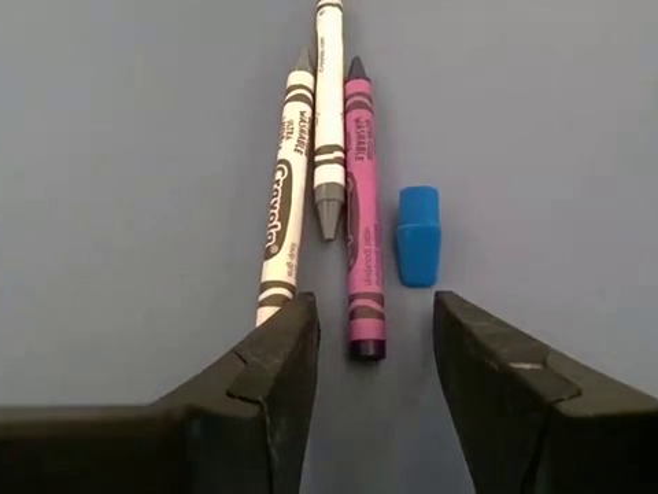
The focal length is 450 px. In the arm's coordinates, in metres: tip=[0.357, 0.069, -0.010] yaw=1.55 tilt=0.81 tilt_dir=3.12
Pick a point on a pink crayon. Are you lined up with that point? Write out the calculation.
Pink crayon: at (363, 207)
Where the gripper would land if lowered straight down: (372, 320)
Error right in the image ~ -0.002 m
Error up in the image ~ 0.026 m
Image right, in the arm's axes = (cos(yaw), sin(yaw)) = (cos(1.55), sin(1.55)) = (0.021, 1.000)
Image up, in the arm's axes = (-sin(yaw), cos(yaw)) = (-1.000, 0.021)
Move = error right * image right + error up * image up = -0.002 * (0.021, 1.000) + 0.026 * (-1.000, 0.021) = (-0.026, -0.001) m
New position = tip + move = (0.357, 0.069) + (-0.026, -0.001) = (0.331, 0.068) m
Distance to move = sqrt((-0.026)**2 + (-0.001)**2) = 0.026 m
Lined up (within 0.02 m)? 0.026 >= 0.02, so no
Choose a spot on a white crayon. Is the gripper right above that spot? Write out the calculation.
White crayon: at (291, 170)
Where the gripper would land if lowered straight down: (372, 320)
Error right in the image ~ -0.021 m
Error up in the image ~ 0.037 m
Image right, in the arm's axes = (cos(yaw), sin(yaw)) = (cos(1.55), sin(1.55)) = (0.021, 1.000)
Image up, in the arm's axes = (-sin(yaw), cos(yaw)) = (-1.000, 0.021)
Move = error right * image right + error up * image up = -0.021 * (0.021, 1.000) + 0.037 * (-1.000, 0.021) = (-0.037, -0.020) m
New position = tip + move = (0.357, 0.069) + (-0.037, -0.020) = (0.320, 0.049) m
Distance to move = sqrt((-0.037)**2 + (-0.020)**2) = 0.042 m
Lined up (within 0.02 m)? 0.042 >= 0.02, so no
